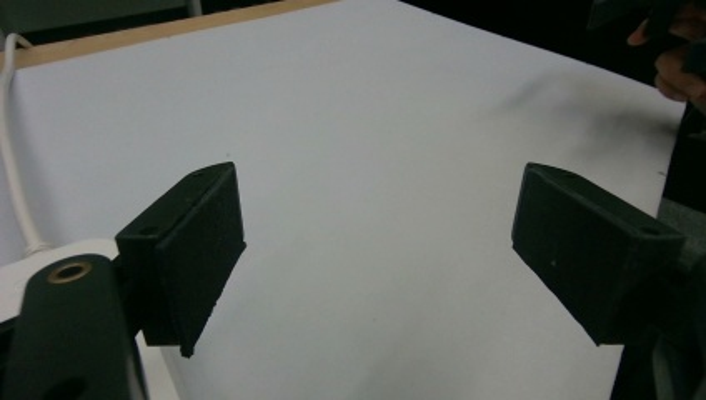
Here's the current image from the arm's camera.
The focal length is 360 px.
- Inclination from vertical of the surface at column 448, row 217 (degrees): 90
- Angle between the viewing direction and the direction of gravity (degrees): 47
